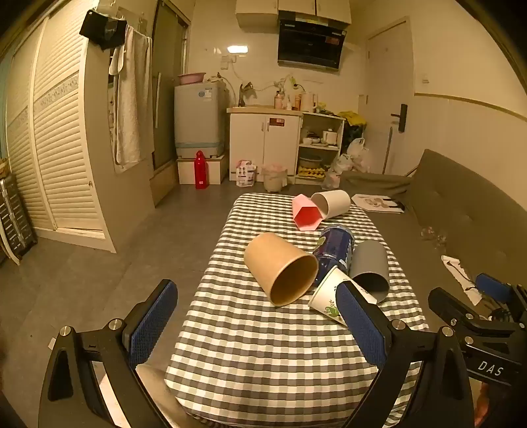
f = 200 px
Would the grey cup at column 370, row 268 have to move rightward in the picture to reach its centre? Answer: no
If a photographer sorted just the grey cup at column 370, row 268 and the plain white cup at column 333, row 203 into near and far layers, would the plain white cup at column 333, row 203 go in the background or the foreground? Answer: the background
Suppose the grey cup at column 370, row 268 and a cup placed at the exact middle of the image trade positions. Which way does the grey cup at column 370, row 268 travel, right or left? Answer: left
